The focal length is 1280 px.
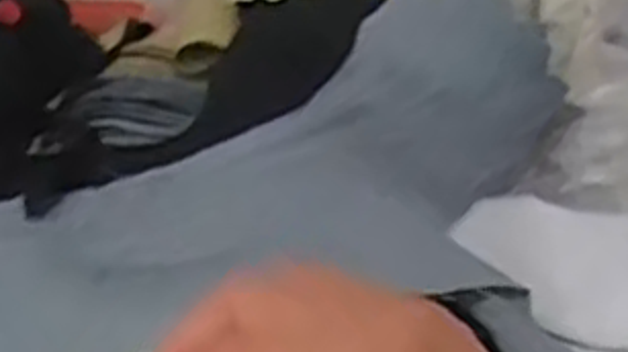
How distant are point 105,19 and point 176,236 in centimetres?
19.5

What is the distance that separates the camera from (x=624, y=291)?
0.567 meters

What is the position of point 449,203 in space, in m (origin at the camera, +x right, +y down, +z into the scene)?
(0.060, 0.012, 0.567)

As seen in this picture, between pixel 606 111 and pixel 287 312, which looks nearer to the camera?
pixel 287 312

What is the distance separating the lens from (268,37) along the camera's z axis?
634 mm

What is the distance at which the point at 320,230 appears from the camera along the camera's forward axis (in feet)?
1.706

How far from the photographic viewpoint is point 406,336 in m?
0.314

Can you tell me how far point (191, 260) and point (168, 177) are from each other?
36mm

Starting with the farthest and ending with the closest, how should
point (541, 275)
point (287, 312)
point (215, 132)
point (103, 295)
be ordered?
1. point (215, 132)
2. point (541, 275)
3. point (103, 295)
4. point (287, 312)

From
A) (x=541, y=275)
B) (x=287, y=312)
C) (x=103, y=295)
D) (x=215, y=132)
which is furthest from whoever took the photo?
(x=215, y=132)

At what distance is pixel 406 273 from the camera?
1.723 ft

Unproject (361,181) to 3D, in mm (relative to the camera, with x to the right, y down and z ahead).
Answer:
(19, 2, 529)

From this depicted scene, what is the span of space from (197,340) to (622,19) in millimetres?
411

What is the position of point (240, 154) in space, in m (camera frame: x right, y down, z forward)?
(-0.030, -0.009, 0.527)

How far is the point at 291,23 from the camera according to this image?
0.642m

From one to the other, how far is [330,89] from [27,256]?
0.529 ft

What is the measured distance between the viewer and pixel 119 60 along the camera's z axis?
609 mm

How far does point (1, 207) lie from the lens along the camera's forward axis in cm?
53.7

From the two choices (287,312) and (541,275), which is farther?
(541,275)

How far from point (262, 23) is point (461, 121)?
0.392 ft

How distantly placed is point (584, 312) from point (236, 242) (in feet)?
0.544

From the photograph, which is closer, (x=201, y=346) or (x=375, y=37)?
(x=201, y=346)

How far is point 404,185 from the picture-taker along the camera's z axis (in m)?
0.541
